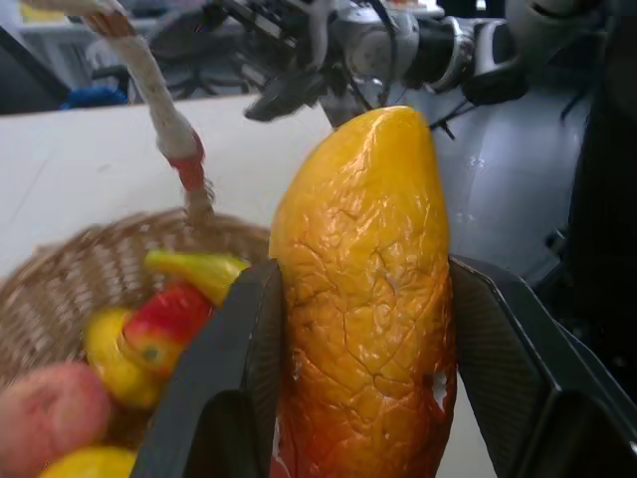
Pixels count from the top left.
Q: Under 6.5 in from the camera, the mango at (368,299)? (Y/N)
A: Y.
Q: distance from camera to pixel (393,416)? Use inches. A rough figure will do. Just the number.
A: 3
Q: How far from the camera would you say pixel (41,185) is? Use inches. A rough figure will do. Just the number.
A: 18
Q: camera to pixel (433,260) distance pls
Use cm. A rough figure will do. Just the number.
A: 8
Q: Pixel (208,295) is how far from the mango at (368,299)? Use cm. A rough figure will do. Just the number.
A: 18
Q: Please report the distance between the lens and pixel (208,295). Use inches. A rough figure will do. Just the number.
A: 9
